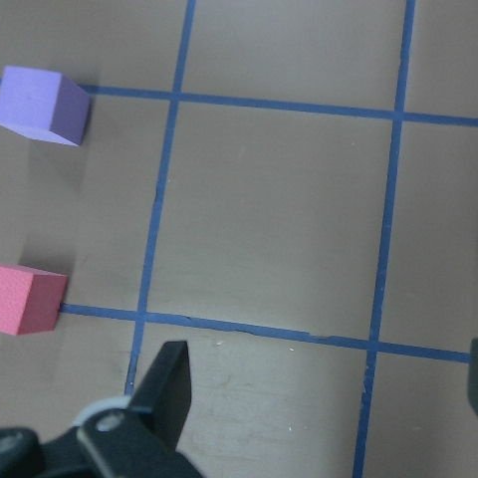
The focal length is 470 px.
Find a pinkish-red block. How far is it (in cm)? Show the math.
Location: (13, 299)
Endpoints: (6, 333), (22, 266)
Size in the image = √((22 - 6)² + (333 - 266)²) = 69 px
Physical size ≈ 6.3 cm
Depth = focal length × physical size / size in the image = 470 × 6.3 / 69 = 42.9 cm
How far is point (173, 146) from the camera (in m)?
0.50
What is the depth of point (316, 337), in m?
0.47
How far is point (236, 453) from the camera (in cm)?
46.2
